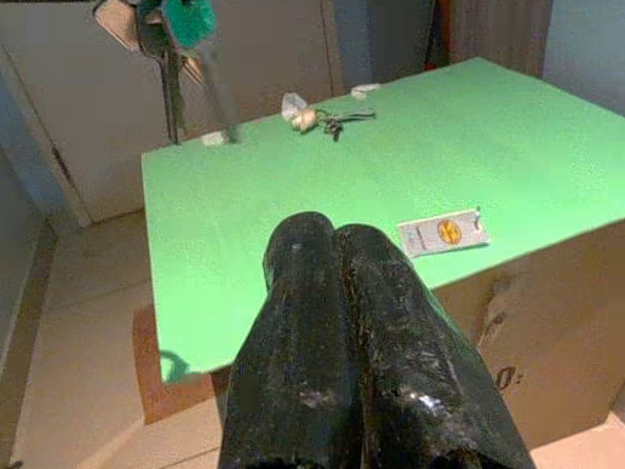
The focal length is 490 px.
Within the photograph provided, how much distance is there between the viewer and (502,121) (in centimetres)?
64.8

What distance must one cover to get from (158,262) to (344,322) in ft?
1.63

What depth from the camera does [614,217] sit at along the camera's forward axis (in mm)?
480

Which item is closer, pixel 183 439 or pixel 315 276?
pixel 315 276

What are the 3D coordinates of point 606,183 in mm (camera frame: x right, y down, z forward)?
(305, -53, 513)

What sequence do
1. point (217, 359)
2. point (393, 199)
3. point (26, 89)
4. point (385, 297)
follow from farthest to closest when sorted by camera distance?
point (26, 89), point (393, 199), point (217, 359), point (385, 297)

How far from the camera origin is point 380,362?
6.2cm

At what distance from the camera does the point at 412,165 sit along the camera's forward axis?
0.59m

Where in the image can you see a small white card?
(440,233)

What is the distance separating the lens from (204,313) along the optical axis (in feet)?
1.52

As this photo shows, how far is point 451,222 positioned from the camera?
1.629 feet

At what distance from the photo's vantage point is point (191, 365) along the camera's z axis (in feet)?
1.37

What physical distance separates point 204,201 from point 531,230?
0.38 m

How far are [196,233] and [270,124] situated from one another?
270 millimetres

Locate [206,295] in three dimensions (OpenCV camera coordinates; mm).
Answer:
(-105, 59, 480)

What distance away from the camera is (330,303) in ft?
0.22

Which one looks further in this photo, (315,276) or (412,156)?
(412,156)

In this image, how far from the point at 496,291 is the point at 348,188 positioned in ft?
0.65
